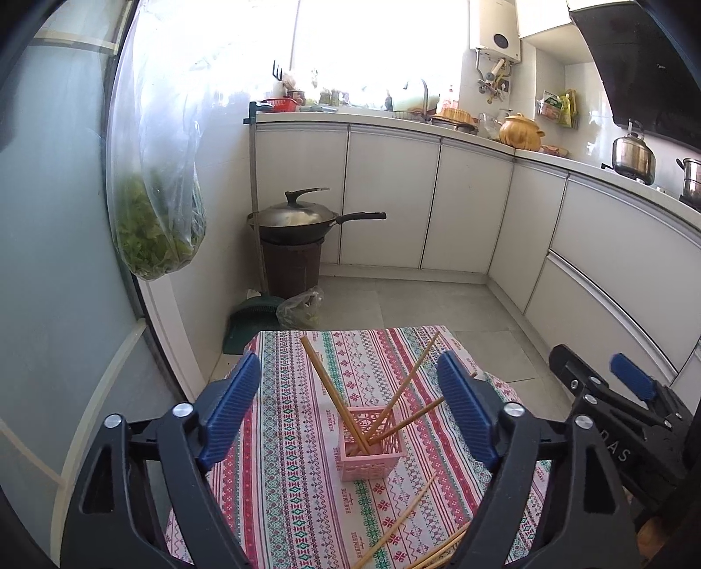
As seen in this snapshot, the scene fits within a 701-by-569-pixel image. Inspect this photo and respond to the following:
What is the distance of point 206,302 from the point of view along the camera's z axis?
725mm

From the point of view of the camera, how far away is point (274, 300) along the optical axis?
3.145ft

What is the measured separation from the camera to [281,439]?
1.184ft

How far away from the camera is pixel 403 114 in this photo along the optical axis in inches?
50.24

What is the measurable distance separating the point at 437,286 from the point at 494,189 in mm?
583

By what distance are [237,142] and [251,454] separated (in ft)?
3.149

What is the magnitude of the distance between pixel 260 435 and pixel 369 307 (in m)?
0.836

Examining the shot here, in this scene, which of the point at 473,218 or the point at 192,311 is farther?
the point at 473,218

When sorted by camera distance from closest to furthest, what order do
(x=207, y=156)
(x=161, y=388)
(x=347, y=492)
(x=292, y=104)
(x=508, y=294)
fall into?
(x=347, y=492) → (x=161, y=388) → (x=207, y=156) → (x=292, y=104) → (x=508, y=294)

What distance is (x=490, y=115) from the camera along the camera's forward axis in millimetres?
1321

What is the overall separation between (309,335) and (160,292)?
0.332 m

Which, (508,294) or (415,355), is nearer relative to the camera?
(415,355)

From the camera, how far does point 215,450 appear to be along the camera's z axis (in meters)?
0.065

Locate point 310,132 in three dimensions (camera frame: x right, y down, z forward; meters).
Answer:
(-0.163, -0.631, 0.974)

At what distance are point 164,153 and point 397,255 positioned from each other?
120.4 cm

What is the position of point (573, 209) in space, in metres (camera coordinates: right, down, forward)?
(0.803, -0.274, 0.696)

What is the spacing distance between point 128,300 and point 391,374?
1.515 ft

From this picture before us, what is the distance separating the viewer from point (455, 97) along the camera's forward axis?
1323mm

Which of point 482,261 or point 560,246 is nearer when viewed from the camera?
point 560,246

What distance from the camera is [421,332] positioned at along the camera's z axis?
0.608m

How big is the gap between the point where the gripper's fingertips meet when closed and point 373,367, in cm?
39.9

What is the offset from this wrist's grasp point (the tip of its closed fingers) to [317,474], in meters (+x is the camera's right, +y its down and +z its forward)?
(-0.047, 0.235, 0.185)

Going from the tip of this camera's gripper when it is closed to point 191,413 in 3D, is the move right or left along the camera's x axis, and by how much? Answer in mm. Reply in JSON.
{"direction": "left", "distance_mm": 50}

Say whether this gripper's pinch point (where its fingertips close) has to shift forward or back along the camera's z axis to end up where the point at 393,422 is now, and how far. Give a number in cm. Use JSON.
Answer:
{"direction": "forward", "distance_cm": 17.4}

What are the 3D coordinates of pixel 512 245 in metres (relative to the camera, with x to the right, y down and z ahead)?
(0.772, -0.192, 1.115)

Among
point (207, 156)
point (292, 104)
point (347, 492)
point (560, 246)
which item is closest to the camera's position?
point (347, 492)

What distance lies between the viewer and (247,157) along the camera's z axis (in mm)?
956
